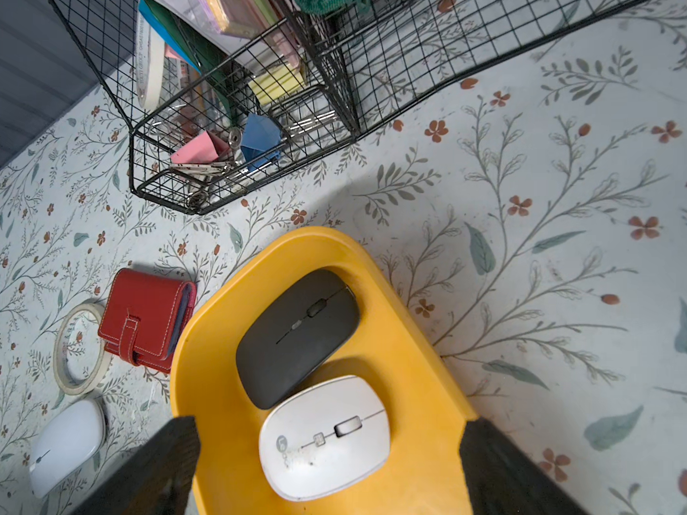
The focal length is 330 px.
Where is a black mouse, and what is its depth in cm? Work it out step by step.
Location: (309, 320)
Edges: (242, 384), (347, 286)
Span in the image = √((347 - 242)² + (384 - 286)²) = 144 px
Actual span ≈ 10.8 cm
Distance = focal length × actual span / span in the image = 330 × 10.8 / 144 = 24.8 cm
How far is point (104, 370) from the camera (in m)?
0.343
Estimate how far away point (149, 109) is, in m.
0.275
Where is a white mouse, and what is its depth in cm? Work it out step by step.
Location: (325, 442)
Edges: (261, 465), (386, 413)
Span in the image = √((386 - 261)² + (465 - 413)²) = 135 px
Actual span ≈ 8.7 cm
Distance = focal length × actual span / span in the image = 330 × 8.7 / 135 = 21.3 cm
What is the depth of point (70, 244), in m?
0.423
